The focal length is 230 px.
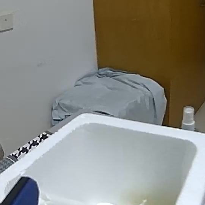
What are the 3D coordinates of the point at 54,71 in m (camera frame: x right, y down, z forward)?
(-0.304, -0.196, 1.437)

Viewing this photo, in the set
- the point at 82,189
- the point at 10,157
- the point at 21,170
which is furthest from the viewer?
the point at 10,157

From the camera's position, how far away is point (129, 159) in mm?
268

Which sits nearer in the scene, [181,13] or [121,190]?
[121,190]

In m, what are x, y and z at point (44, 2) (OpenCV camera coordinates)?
(-0.355, -0.583, 1.250)

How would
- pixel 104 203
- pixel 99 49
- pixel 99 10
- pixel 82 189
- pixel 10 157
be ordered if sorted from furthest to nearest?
pixel 99 49
pixel 99 10
pixel 10 157
pixel 104 203
pixel 82 189

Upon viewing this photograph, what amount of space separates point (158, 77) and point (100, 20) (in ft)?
1.929

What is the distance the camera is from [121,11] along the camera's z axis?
4.783 feet

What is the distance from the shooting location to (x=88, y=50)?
1638mm

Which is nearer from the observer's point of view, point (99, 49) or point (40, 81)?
point (40, 81)

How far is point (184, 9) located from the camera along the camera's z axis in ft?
4.664

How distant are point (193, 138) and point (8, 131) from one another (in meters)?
1.207

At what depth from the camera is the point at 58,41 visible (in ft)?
4.609

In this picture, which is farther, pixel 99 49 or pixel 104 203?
pixel 99 49

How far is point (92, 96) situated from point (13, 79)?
48.3 centimetres

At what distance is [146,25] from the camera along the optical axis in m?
1.383

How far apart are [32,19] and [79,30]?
0.387m

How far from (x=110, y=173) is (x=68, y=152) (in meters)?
0.068

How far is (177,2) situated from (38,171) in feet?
4.595

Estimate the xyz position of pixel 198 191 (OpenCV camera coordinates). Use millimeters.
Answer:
(71, 67, 155)

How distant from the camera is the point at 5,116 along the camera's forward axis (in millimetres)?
1211

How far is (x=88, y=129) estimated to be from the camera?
0.282 m

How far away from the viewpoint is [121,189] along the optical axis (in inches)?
11.67
